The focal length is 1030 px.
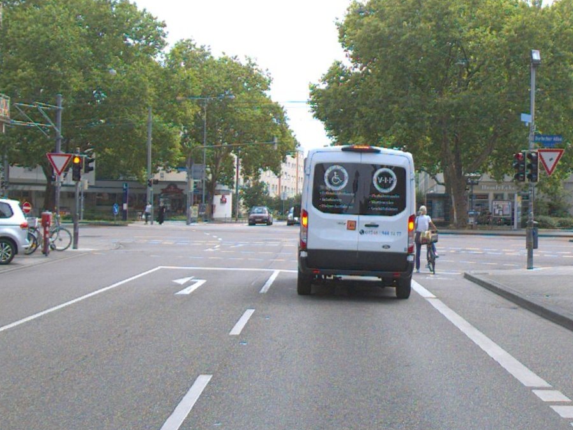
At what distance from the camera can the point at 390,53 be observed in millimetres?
69143

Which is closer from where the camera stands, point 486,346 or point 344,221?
point 486,346

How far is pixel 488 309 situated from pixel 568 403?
865cm

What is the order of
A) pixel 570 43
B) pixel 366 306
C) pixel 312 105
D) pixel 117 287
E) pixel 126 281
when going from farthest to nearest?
pixel 312 105, pixel 570 43, pixel 126 281, pixel 117 287, pixel 366 306

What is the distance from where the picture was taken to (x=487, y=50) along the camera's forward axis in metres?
67.3

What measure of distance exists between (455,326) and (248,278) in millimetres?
9599

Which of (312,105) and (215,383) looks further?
(312,105)

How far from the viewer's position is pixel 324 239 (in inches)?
684

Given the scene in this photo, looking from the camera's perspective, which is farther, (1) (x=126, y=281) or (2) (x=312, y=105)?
(2) (x=312, y=105)

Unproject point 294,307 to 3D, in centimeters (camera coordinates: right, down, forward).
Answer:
(14, 136, 1610)

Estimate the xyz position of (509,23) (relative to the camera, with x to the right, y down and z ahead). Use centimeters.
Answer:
(1523, -1255, 6953)

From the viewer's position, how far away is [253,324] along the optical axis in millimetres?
13549

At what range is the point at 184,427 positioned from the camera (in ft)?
23.5

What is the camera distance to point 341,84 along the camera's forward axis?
75309 millimetres

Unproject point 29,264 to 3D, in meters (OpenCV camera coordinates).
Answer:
(-6.75, 1.24, 28.40)

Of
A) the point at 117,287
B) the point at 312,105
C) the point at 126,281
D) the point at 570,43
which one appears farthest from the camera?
the point at 312,105

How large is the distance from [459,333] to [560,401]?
477 cm

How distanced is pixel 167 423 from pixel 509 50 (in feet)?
208

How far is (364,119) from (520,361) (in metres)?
66.5

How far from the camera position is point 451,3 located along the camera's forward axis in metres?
70.3

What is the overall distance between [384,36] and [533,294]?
52.7 metres

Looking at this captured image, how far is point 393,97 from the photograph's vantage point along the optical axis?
7043 centimetres

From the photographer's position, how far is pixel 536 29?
2650 inches
